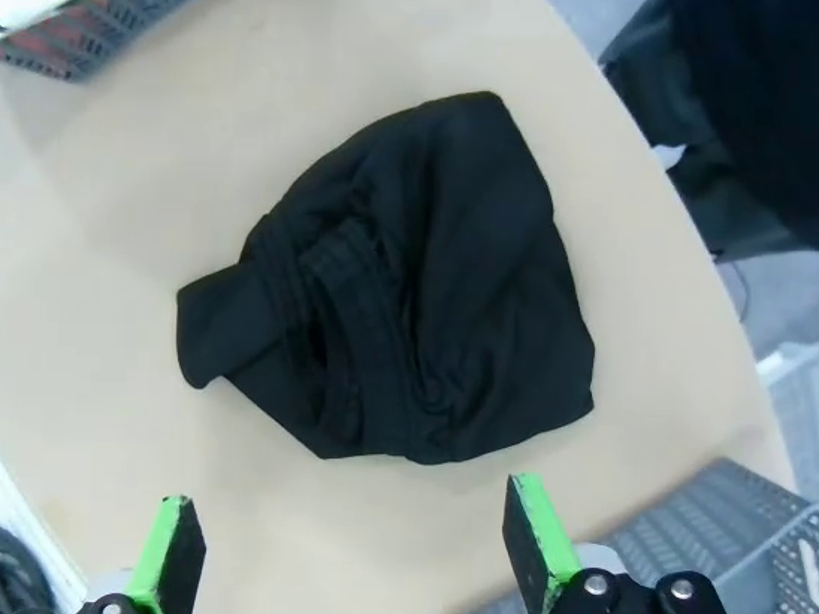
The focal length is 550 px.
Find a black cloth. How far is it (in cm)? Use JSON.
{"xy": [395, 312], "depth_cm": 32.6}
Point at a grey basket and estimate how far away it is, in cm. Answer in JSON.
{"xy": [733, 526], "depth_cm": 29.3}
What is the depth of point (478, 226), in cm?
31.2
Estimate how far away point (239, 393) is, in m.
0.39
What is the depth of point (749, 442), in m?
0.37
